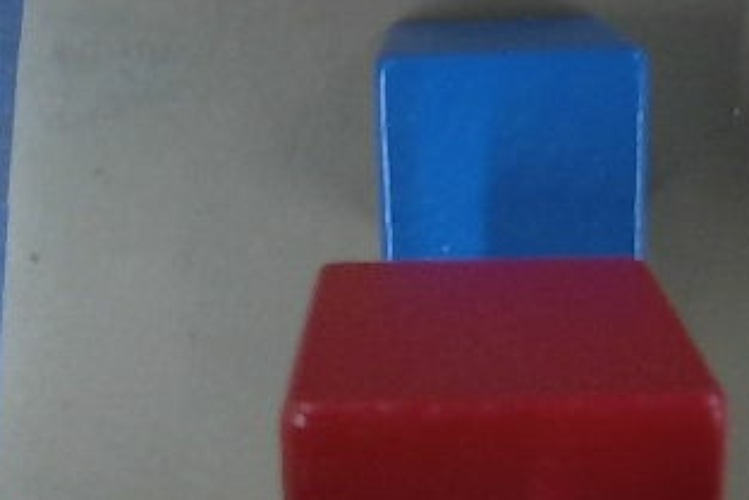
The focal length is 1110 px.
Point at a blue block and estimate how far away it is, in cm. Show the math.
Location: (510, 123)
Opposite edges: (379, 139), (645, 137)
Apparent span = sqrt((645 - 379)^2 + (139 - 137)^2) = 266 px
Real span ≈ 4.8 cm
Distance = focal length * real span / apparent span = 1110 * 4.8 / 266 = 20.0 cm
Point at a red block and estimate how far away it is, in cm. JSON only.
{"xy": [506, 424], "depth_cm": 12.2}
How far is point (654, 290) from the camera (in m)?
0.154
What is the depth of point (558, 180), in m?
0.203
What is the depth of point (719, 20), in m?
0.246
